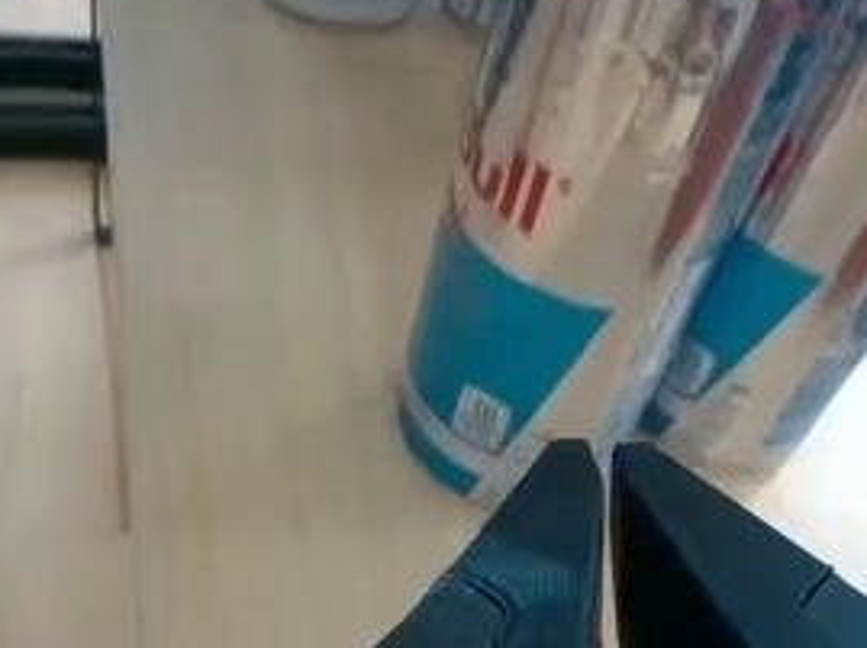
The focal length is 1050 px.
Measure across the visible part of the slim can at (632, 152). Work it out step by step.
Real span ≈ 4.8 cm
Endpoints: (480, 107), (752, 188)
Span in pixels = √((752 − 480)² + (188 − 107)²) = 284 px
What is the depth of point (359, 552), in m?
0.211
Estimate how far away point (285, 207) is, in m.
0.277
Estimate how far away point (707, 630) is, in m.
0.071
